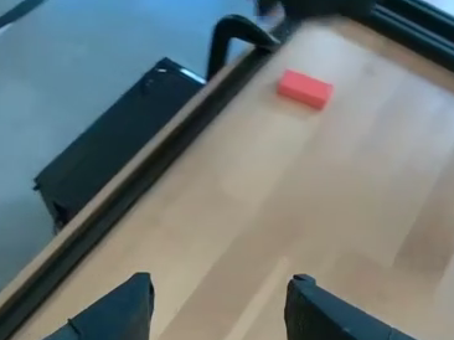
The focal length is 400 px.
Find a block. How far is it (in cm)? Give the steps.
Location: (303, 88)
Endpoints: (281, 80), (328, 98)
Apparent size = sqrt((328 - 281)^2 + (98 - 80)^2) = 50 px
Actual size ≈ 6.0 cm
Depth = focal length * actual size / apparent size = 400 * 6.0 / 50 = 48.0 cm
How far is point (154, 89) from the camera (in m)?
0.918
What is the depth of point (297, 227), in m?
0.411
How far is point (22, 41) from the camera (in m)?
1.574
